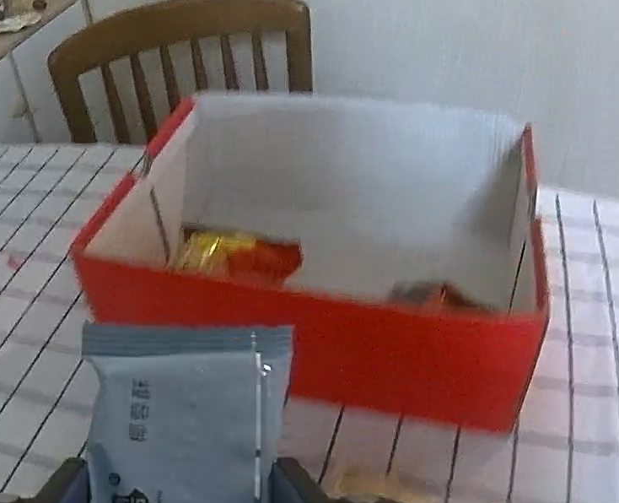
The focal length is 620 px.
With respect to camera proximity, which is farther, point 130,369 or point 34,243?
point 34,243

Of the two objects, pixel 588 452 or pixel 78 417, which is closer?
pixel 588 452

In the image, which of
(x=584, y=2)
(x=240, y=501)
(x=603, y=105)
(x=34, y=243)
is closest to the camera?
(x=240, y=501)

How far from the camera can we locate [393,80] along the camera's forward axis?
1226 mm

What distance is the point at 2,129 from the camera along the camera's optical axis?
949mm

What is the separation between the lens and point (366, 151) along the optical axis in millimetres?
504

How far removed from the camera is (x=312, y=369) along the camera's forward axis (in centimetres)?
36.9

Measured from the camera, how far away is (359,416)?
0.387m

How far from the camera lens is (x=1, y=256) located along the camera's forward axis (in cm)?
52.8

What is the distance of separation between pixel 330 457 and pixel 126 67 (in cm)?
87.0

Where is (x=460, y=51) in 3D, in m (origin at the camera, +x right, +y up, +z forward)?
(0.304, 0.386, 1.158)

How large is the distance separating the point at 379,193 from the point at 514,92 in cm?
80.3

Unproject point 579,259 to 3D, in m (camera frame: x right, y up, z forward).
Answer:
(0.230, -0.001, 0.497)

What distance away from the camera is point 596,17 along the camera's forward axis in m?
1.050

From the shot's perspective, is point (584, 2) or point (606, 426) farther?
point (584, 2)

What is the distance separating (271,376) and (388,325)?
0.187 metres

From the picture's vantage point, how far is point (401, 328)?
0.322 metres

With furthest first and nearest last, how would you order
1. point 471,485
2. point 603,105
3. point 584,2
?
1. point 603,105
2. point 584,2
3. point 471,485

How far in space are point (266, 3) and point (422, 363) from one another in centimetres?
82.6

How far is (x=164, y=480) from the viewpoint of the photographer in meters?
0.127

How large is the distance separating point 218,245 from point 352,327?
135 millimetres

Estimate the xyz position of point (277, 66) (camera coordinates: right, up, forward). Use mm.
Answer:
(-49, 335, 1107)
